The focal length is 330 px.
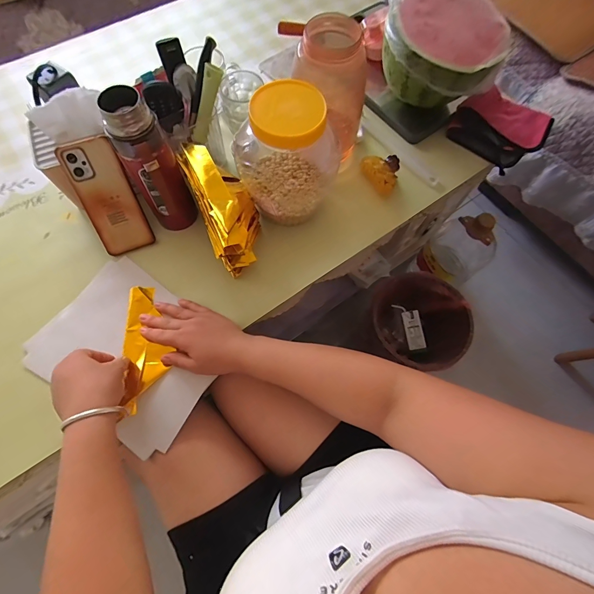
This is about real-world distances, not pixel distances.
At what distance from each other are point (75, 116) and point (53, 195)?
157 millimetres

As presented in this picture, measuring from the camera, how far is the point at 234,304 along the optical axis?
52.9 cm

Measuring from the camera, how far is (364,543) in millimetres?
252

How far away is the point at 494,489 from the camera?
24.1 cm

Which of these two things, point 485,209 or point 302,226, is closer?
point 302,226

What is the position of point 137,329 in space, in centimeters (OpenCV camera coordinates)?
(-23.6, 4.8, 48.2)

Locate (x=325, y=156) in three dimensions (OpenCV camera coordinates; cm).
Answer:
(4.6, -23.3, 54.3)

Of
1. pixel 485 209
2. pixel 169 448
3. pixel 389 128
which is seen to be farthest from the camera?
pixel 485 209

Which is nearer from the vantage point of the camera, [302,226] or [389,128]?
[302,226]

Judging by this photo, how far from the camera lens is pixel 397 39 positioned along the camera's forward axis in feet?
1.691

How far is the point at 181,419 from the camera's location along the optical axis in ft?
1.486

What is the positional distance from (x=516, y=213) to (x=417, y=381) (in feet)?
3.575

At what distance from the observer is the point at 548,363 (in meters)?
1.024

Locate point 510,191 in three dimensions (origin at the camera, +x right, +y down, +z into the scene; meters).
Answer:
(0.690, -0.341, 1.060)

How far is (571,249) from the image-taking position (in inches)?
39.89

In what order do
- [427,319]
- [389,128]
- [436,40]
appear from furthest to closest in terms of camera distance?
1. [427,319]
2. [389,128]
3. [436,40]

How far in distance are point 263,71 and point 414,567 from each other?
0.825 metres

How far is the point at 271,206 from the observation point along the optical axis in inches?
20.39

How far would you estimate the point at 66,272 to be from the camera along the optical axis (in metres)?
0.539

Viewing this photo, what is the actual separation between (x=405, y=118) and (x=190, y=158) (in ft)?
1.383

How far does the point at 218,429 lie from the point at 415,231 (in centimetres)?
63.6

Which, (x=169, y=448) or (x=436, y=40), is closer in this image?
(x=169, y=448)

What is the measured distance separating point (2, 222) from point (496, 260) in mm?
1328
